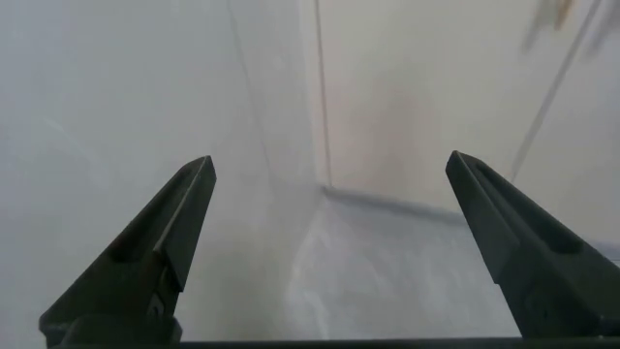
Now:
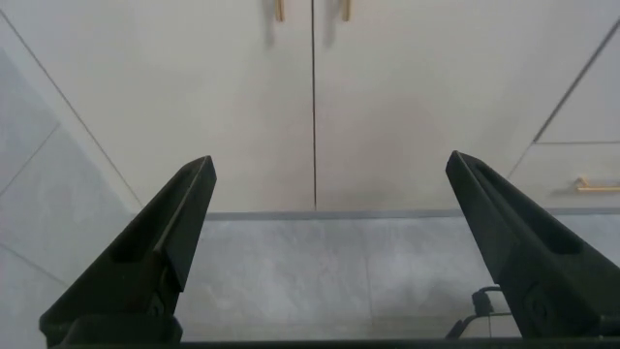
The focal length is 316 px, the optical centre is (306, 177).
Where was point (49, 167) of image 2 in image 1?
[297, 130]
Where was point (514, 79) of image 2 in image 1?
out of view
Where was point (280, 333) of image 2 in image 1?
[433, 324]
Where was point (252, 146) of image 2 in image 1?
[457, 146]
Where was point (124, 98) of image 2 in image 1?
[371, 87]
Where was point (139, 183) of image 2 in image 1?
[340, 160]
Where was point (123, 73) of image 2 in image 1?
[382, 66]
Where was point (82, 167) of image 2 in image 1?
[308, 137]
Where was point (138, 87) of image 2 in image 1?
[387, 80]
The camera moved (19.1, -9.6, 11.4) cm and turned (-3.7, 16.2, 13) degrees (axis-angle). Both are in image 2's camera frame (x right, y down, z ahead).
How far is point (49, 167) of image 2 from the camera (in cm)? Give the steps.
Match in image 1: (297, 130)
Lens distortion: small
Without the rotation = (297, 130) rotated by (3.7, -16.2, -13) degrees = (191, 120)
Disparity in x = 191 − 49 = 142 px
Pixels from centre = 191 − 306 = -115 px
Depth = (focal length × move right − pixels from centre × move ahead) ÷ disparity = (316 × 19.1 − (-115) × 11.4) ÷ 142 = (6035.6 − (-1311)) ÷ 142 = 7346.6 ÷ 142 = 51.7 cm
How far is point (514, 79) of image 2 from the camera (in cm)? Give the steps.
Match in image 1: out of view, so can't triangulate
Depth by eye ≈ 47.4 cm
